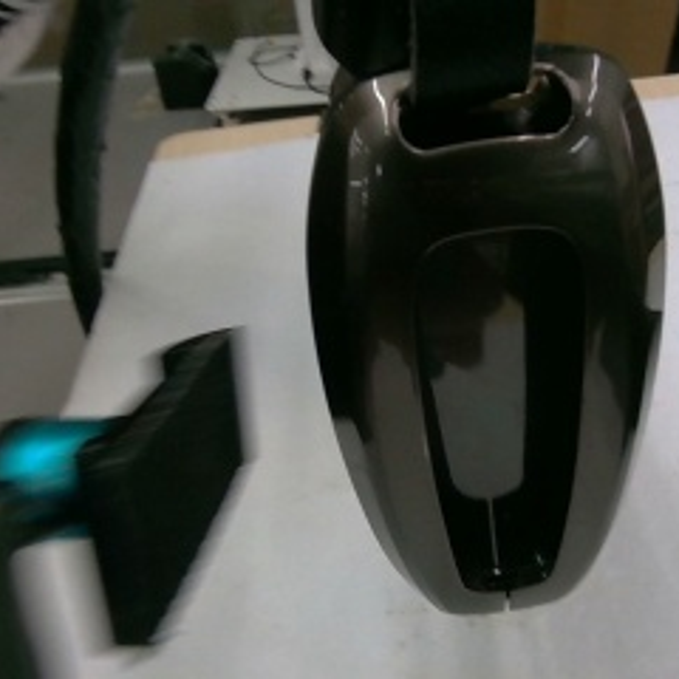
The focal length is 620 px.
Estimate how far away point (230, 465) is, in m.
0.115
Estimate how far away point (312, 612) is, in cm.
21.4
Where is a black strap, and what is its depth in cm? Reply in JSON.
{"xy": [471, 35], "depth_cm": 4.9}
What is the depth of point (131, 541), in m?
0.081
